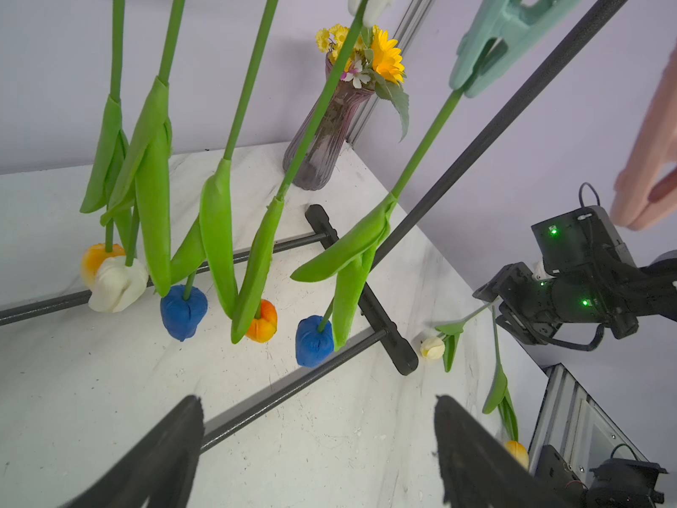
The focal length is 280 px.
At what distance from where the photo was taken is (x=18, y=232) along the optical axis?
30.7cm

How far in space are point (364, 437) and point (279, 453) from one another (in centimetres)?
11.5

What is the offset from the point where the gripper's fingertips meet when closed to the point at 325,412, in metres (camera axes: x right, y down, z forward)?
(-0.013, 0.140, 0.271)

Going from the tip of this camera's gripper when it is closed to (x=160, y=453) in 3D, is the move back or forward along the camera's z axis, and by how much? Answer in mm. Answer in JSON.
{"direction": "back", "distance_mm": 28}

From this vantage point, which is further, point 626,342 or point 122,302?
point 626,342

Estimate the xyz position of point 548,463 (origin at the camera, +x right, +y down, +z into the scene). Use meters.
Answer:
(0.337, 0.317, 0.486)

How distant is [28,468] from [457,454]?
346 mm

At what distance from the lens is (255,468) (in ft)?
0.987

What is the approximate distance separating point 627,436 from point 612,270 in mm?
542

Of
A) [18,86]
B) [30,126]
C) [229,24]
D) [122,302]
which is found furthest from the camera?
[229,24]

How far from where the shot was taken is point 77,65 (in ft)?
1.062

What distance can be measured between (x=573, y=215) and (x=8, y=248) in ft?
2.115

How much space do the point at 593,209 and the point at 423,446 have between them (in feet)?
1.143

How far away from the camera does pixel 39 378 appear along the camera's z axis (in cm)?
25.5

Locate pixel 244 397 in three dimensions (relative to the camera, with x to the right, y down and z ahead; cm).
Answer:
(-11.1, 15.8, 33.1)

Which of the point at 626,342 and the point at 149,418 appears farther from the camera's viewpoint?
the point at 626,342

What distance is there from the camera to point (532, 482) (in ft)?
0.210

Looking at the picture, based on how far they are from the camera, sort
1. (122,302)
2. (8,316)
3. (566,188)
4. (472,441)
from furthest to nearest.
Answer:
(566,188) > (8,316) > (122,302) > (472,441)

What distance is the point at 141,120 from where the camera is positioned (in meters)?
0.149

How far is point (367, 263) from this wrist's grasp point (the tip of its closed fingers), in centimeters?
9.8

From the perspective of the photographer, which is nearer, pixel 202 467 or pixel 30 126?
pixel 202 467

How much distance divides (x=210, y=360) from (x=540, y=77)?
42.6 cm

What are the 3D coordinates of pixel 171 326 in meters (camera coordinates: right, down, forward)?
(-0.144, 0.058, 0.237)

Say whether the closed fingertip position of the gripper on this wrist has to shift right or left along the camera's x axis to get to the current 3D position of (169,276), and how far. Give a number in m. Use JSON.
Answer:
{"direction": "left", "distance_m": 0.121}

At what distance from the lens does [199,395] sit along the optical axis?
1.020ft

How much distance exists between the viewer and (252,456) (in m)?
0.305

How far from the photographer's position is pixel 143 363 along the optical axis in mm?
301
